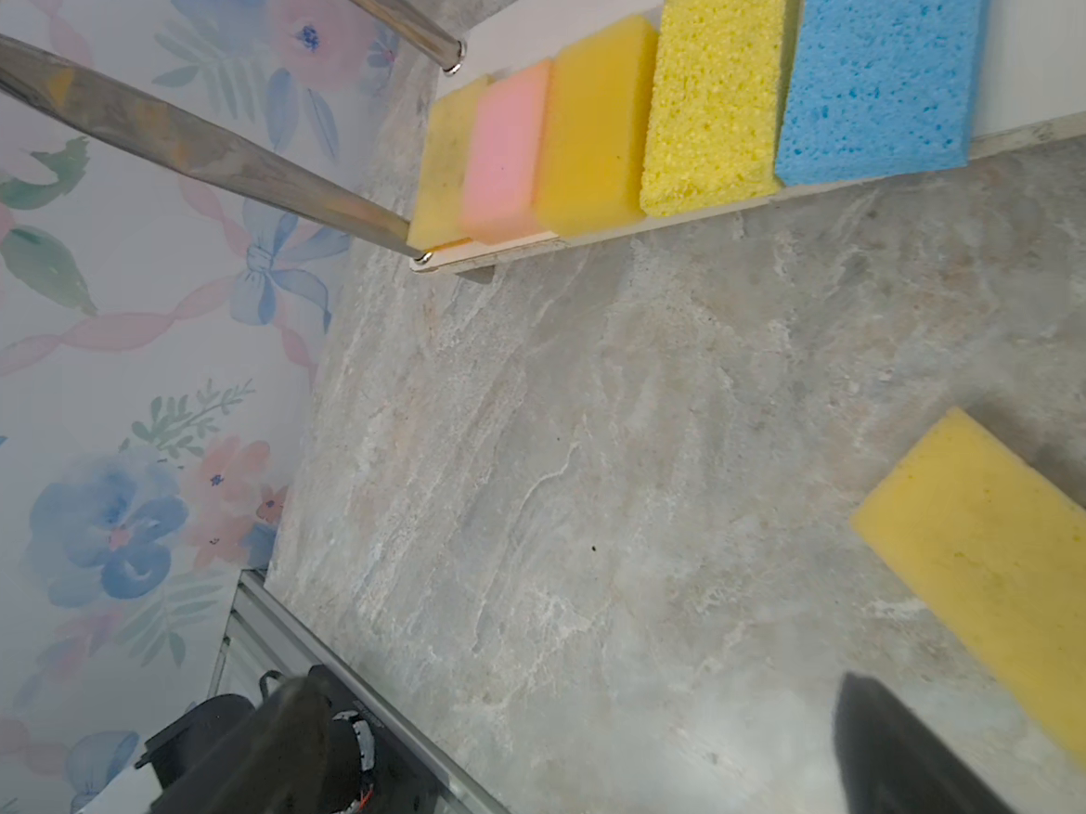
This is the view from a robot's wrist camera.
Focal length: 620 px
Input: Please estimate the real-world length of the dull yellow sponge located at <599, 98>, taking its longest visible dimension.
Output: That's around 11.5 cm.
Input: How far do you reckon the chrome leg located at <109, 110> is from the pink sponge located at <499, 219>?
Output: It comes to 22.0 cm.
